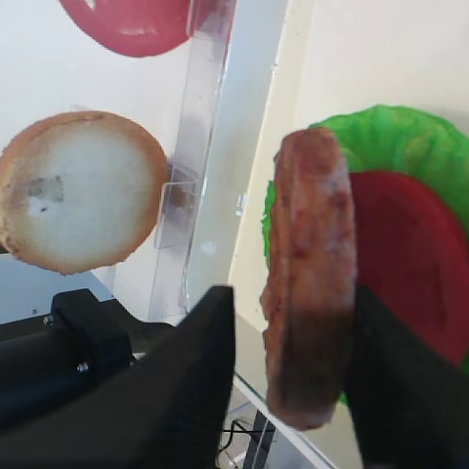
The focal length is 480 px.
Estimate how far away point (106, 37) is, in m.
0.22
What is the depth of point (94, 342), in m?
0.38
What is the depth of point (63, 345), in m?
0.39
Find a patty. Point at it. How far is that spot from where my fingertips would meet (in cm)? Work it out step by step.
Where the fingertips would meet: at (287, 317), depth: about 12.2 cm
Patty: at (310, 284), depth: about 11.1 cm
Ahead = object depth - fingertip depth = 11.1 - 12.2 = -1.1 cm
Right of the fingertips: about 0.5 cm
Down from the fingertips: about -1.0 cm
Total distance = sqrt(ahead^2 + right^2 + down^2) = sqrt((-1.1)^2 + 0.5^2 + (-1.0)^2) = 1.6 cm
